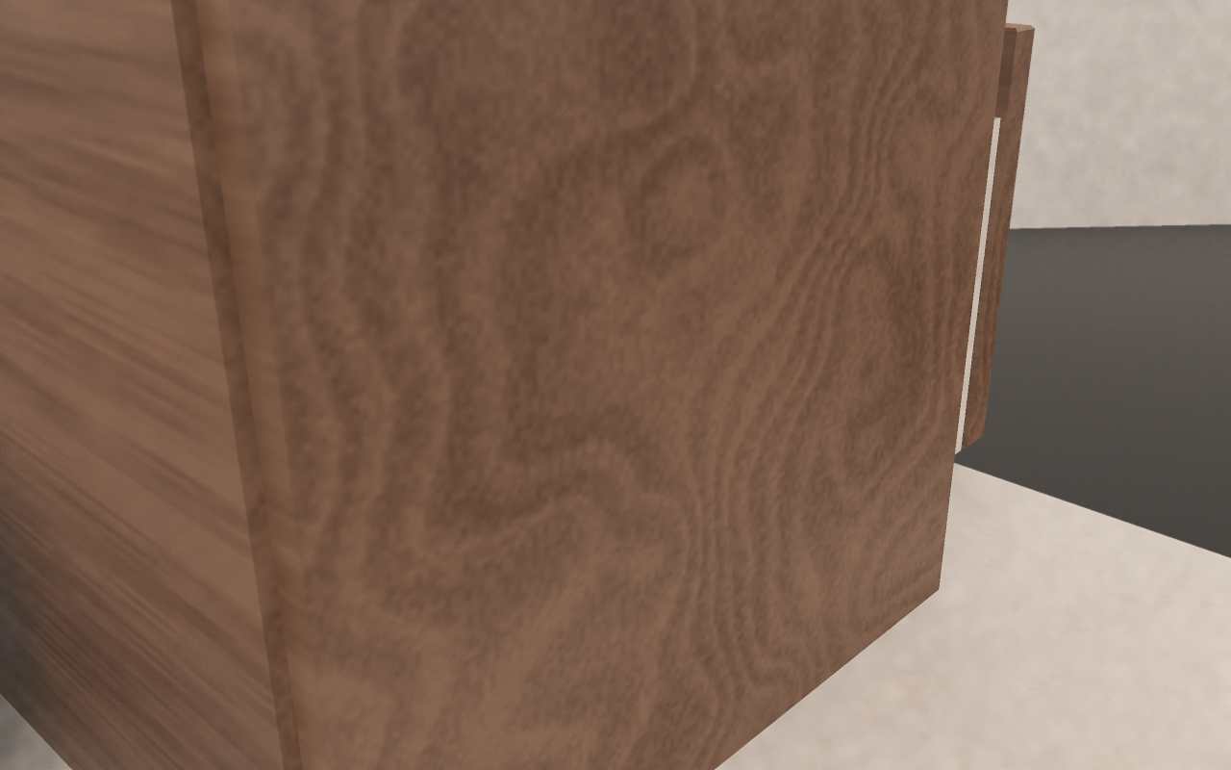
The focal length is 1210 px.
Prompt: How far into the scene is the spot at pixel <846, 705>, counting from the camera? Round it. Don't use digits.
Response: thirty-three centimetres

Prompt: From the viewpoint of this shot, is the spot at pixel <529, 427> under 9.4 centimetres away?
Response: no

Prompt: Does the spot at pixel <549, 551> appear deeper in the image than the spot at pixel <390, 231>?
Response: yes

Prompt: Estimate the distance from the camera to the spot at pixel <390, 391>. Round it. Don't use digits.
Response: nineteen centimetres

